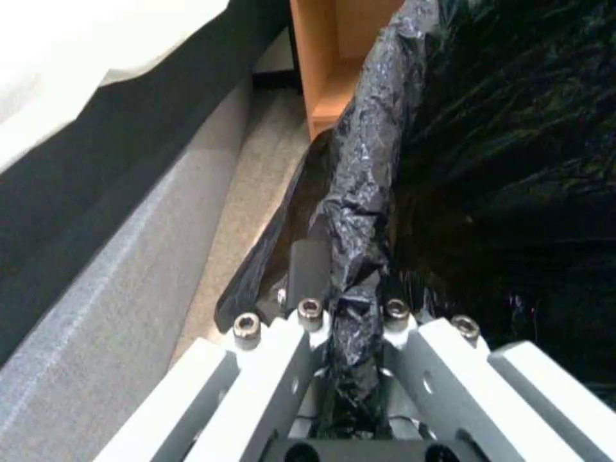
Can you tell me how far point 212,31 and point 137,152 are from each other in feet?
0.66

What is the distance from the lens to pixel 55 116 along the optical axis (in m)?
0.26

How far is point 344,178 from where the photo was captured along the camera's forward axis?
112 mm

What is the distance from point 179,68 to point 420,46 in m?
0.40

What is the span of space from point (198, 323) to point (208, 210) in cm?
17.2

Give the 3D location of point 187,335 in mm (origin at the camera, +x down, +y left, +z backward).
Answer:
(123, 193, -497)

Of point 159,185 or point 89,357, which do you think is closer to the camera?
point 89,357

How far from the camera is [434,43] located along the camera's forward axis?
0.419ft

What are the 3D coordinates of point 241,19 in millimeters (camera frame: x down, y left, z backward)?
(-298, 125, -579)

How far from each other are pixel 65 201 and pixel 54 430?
0.545 ft

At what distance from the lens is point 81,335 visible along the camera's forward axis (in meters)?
0.32

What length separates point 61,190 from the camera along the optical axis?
299 millimetres

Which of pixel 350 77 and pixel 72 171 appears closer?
pixel 72 171

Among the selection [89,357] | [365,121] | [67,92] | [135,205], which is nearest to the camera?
[365,121]

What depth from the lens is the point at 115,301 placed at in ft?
1.20

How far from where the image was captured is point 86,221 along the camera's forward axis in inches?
13.11

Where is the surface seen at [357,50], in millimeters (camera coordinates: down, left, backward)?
(-390, -139, -887)

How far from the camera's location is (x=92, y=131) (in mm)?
318

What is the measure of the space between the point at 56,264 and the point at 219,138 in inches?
16.35

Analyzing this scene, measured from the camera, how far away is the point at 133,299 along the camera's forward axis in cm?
39.0

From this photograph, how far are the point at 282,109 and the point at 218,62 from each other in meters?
0.43

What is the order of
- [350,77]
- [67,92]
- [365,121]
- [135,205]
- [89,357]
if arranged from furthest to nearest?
[350,77] > [135,205] > [89,357] > [67,92] > [365,121]
